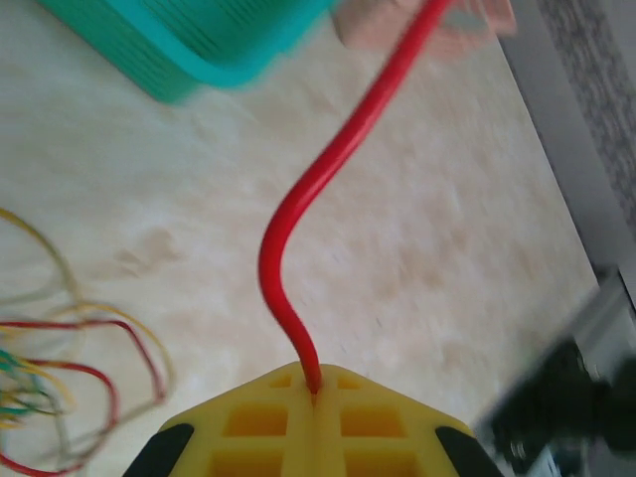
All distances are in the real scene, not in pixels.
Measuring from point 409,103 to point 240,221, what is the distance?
0.861 ft

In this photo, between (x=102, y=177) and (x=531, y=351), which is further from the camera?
(x=531, y=351)

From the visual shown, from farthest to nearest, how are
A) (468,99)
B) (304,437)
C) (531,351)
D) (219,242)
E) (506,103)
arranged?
1. (506,103)
2. (468,99)
3. (531,351)
4. (219,242)
5. (304,437)

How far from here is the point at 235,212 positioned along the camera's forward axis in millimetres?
311

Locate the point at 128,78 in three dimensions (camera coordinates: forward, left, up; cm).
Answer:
(28.5, 13.5, 12.1)

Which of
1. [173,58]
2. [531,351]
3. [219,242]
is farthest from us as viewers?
[531,351]

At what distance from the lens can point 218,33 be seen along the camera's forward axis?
33.2 cm

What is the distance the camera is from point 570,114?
0.62 metres

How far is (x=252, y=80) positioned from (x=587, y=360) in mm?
579

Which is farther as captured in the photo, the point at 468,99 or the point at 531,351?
the point at 468,99

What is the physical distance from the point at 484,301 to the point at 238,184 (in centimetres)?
31.1

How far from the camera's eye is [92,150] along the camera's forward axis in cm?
26.6

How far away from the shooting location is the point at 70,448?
0.23 meters

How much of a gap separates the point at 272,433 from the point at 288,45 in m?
0.23

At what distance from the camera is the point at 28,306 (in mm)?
231

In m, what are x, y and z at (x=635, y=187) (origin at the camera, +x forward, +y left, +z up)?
(0.586, -0.492, 0.083)

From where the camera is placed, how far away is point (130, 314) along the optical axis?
25.8cm

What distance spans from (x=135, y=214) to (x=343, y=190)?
186mm

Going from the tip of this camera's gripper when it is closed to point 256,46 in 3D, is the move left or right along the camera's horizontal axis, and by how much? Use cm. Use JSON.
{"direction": "left", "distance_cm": 3.2}

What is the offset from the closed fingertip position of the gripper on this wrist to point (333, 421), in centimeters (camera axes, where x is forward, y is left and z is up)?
(-2.7, -0.3, 0.4)

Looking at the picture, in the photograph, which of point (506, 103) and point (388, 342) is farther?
point (506, 103)

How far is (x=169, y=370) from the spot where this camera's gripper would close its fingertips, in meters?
0.20

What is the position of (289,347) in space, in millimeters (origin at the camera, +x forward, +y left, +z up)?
(311, 17, -84)

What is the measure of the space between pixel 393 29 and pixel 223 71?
0.853ft

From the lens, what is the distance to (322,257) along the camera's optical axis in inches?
13.60

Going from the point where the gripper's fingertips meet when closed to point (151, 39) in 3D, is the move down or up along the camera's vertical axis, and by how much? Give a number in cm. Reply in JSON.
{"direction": "up", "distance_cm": 13.5}

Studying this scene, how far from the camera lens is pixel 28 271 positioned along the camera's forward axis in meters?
0.23
